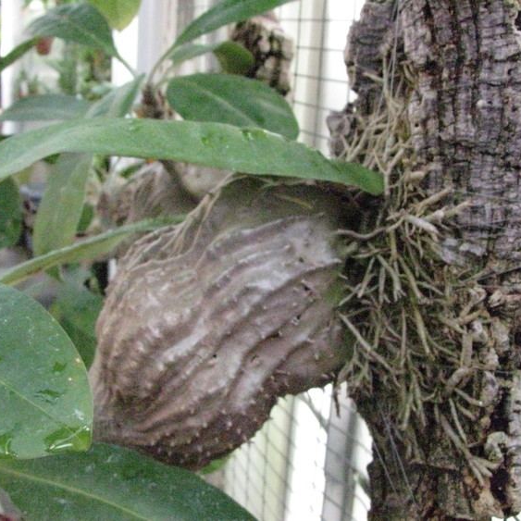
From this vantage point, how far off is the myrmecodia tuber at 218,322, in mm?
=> 507 mm
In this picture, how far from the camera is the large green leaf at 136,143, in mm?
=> 474 mm
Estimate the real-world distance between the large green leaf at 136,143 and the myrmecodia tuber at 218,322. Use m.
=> 0.091 m
